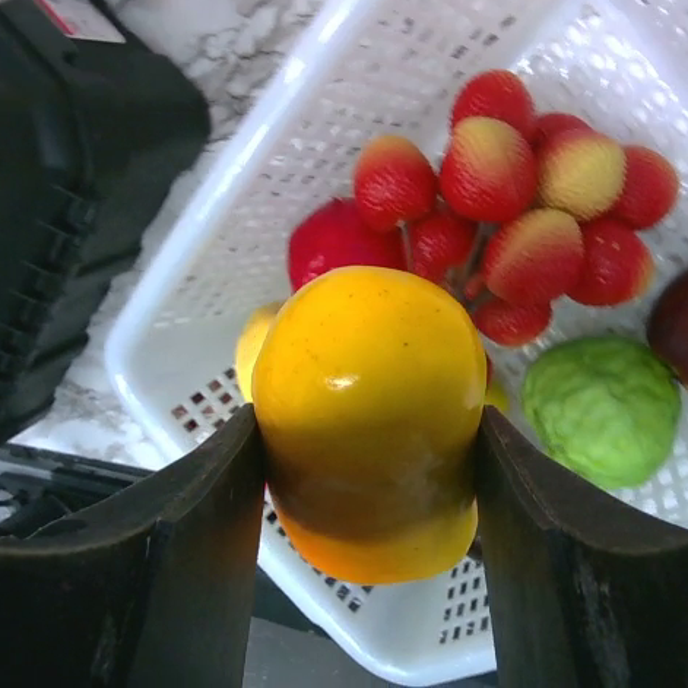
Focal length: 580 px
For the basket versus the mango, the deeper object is the basket.
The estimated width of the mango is 5.4 cm.
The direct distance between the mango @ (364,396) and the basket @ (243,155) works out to 15.4 cm.
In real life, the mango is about 7.9 cm long.
